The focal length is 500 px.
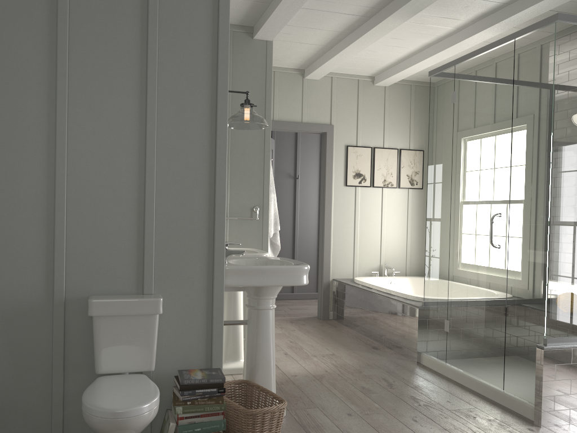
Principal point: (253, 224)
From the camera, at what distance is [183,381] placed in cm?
226

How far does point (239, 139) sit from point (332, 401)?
88.9 inches

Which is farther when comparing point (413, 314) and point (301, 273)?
point (413, 314)

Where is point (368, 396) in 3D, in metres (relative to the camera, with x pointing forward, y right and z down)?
(3.27, 0.76, 1.13)

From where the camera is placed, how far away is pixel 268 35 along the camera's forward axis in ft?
13.8

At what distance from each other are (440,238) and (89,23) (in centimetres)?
288

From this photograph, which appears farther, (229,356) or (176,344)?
(229,356)

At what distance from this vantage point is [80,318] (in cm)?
231

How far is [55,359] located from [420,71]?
4.80 m

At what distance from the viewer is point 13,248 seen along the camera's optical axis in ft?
7.33

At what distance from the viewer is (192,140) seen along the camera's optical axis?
243 cm

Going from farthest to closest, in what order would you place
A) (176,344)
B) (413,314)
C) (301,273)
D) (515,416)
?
(413,314), (515,416), (301,273), (176,344)

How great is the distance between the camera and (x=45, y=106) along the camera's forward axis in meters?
2.25

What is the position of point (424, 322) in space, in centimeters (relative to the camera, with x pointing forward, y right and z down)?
(403, 138, 80)

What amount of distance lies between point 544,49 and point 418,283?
3.20 metres

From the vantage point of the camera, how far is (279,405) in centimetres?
252

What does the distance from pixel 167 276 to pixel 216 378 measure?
53cm

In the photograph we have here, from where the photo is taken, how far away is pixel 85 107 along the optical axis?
7.53ft

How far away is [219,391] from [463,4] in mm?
3298

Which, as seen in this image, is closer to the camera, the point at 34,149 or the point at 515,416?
the point at 34,149

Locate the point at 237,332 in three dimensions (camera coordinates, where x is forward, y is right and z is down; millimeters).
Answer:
(3697, -121, 802)

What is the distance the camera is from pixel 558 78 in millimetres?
2856

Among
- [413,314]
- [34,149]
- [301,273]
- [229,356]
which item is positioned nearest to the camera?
[34,149]
